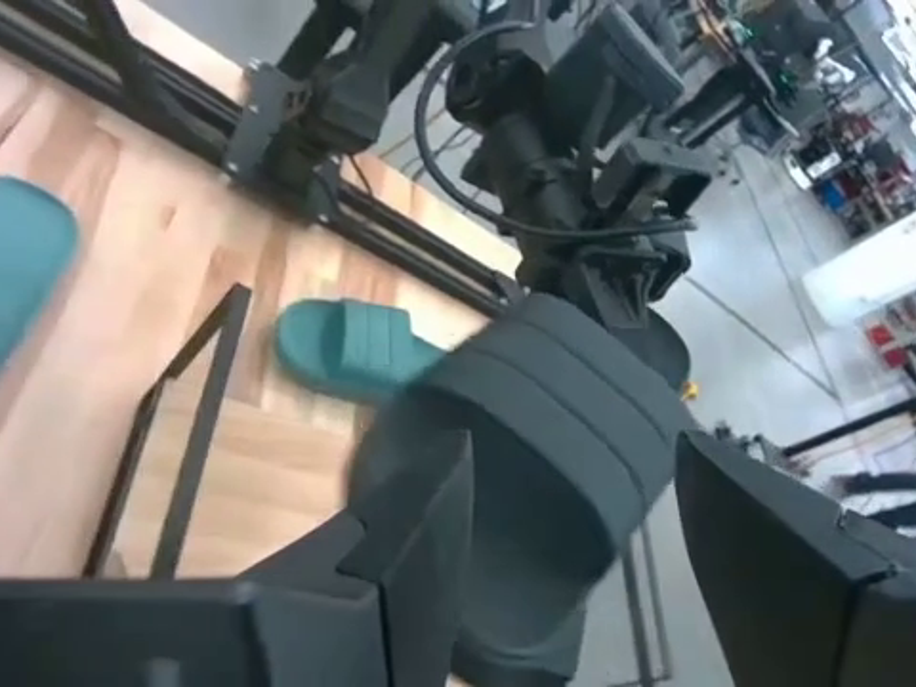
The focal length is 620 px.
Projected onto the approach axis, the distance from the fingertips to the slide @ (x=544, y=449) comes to 8.4 cm.
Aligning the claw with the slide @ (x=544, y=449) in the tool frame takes 0.2 cm left and 4.8 cm down.
